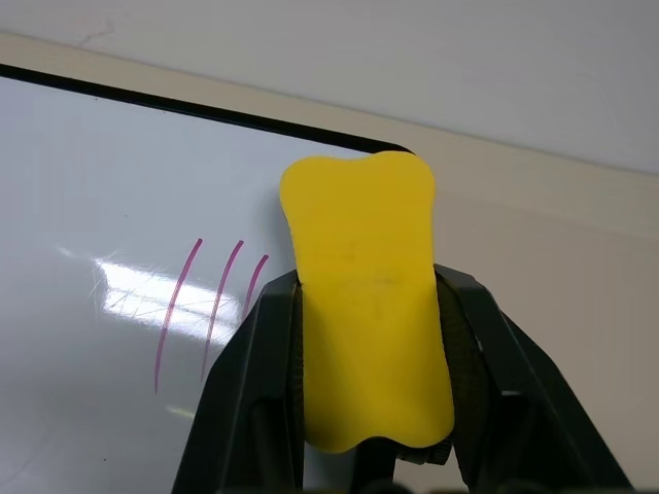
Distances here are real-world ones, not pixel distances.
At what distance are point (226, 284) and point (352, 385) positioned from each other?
0.05m

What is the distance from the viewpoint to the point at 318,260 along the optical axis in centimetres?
9.4

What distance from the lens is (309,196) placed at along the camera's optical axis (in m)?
0.10

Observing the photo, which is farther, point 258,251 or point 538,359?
point 258,251

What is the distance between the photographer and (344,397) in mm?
85

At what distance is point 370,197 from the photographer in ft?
0.32

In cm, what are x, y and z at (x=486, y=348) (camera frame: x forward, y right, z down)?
(6.7, 2.7, 1.7)

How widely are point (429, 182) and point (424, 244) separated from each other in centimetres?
1.6

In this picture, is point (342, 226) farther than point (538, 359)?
Yes

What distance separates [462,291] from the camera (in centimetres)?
8.1

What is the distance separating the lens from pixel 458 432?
7.7 centimetres

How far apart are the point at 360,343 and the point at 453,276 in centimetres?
2.7

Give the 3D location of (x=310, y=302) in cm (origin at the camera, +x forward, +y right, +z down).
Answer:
(9.1, -0.3, 1.2)

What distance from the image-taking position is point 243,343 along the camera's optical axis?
0.07m

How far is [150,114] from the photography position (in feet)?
0.44

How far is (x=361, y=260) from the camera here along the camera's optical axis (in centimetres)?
9.3

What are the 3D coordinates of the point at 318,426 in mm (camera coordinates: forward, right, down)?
(84, -1, 38)

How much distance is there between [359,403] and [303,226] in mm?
41

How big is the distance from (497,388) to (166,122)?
0.402 ft

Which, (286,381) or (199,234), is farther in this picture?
(199,234)

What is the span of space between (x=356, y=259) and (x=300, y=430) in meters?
0.04
